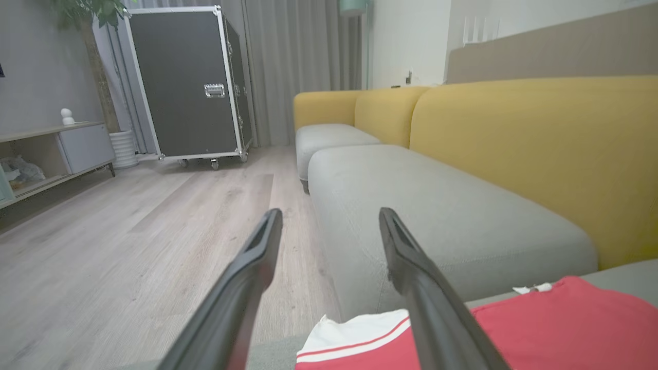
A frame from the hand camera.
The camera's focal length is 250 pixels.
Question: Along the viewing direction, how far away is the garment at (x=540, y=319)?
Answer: about 0.30 m

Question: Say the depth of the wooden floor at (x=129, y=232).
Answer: about 1.29 m

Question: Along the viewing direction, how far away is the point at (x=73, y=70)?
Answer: about 2.20 m

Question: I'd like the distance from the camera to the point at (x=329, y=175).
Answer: about 0.98 m

